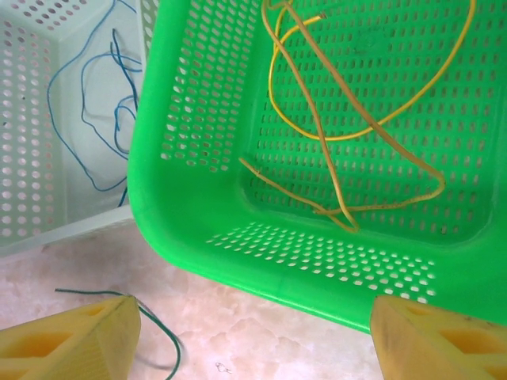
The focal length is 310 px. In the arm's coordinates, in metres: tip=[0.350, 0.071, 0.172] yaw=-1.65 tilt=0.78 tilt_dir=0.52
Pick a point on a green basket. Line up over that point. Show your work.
Green basket: pixel (208, 215)
Going straight down, the gripper lands at: (321, 286)
Error right in the picture ≈ -0.099 m
Error up in the picture ≈ 0.044 m
Picture right, in the arm's axes = (cos(yaw), sin(yaw)) = (cos(-1.65), sin(-1.65)) = (-0.079, -0.997)
Picture up, in the arm's axes = (-sin(yaw), cos(yaw)) = (0.997, -0.079)
Move = error right × picture right + error up × picture up = -0.099 × (-0.079, -0.997) + 0.044 × (0.997, -0.079) = (0.052, 0.095) m
Goal = tip + move = (0.350, 0.071) + (0.052, 0.095) = (0.402, 0.166) m
Distance to move = √(0.052² + 0.095²) = 0.108 m
Lined up to begin with (within 0.02 m)? 0.108 ≥ 0.02, so no
